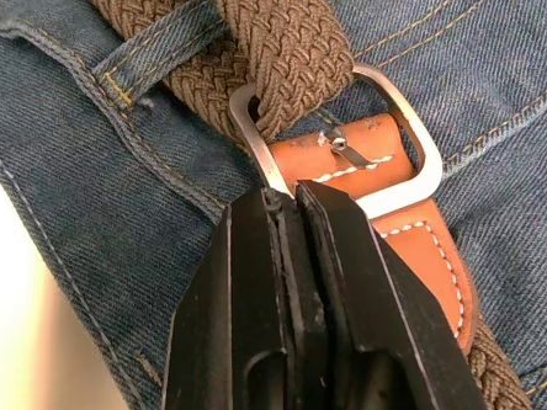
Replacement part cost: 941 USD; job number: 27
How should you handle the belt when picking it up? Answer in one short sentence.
Grip it firmly and lift slowly, taking care not to tug on the denim.
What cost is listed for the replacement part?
941 USD
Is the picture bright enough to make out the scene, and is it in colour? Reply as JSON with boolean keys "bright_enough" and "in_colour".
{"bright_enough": true, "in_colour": true}
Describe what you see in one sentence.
Black gripper jaws are held over a brown braided belt with a silver metal buckle and tan leather ends, lying on blue denim.
Tell me how far into the scene point (x=396, y=147) sits, measured from the camera. [cm] Digits only.
12
